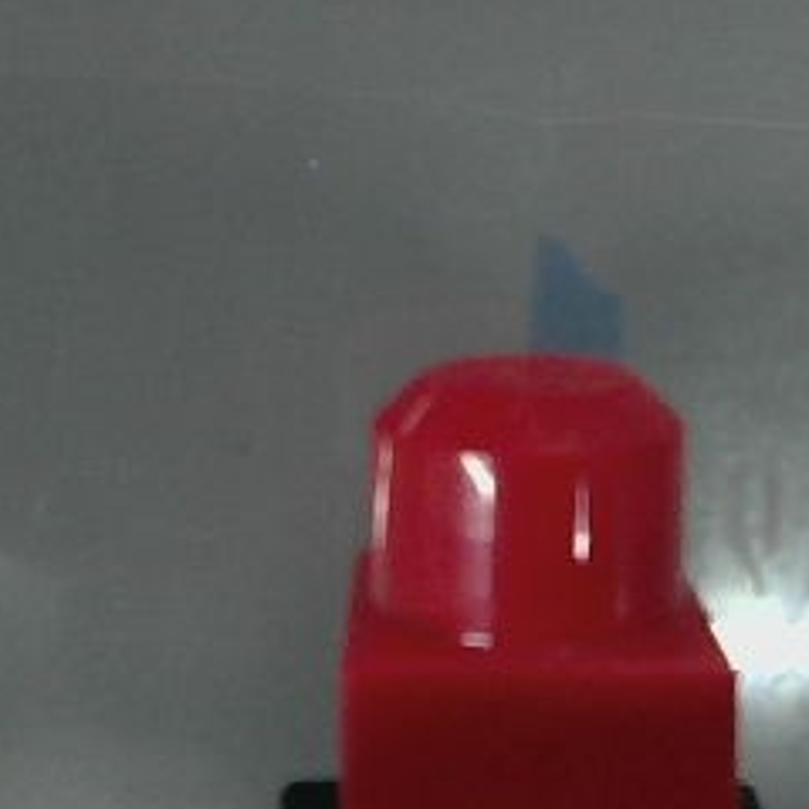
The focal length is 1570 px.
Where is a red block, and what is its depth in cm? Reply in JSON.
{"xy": [536, 739], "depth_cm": 12.8}
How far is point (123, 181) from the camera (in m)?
0.16
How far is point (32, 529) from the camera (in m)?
0.16
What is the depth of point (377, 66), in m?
0.16
